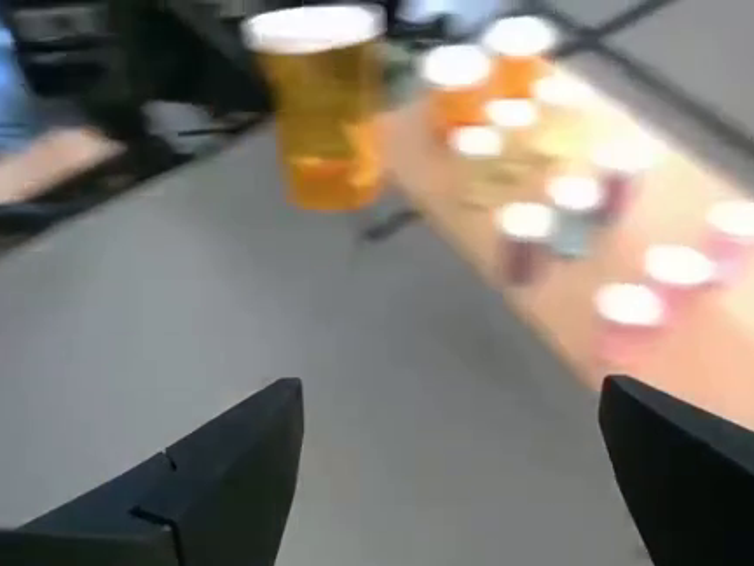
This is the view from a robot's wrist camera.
lateral correction for the white cap at pixel <304, 28> = Left.
fingertip plane to the white cap at pixel <304, 28> = 109 mm.
Camera frame vertical offset sign from the gripper's centerline for the white cap at pixel <304, 28> = Up.
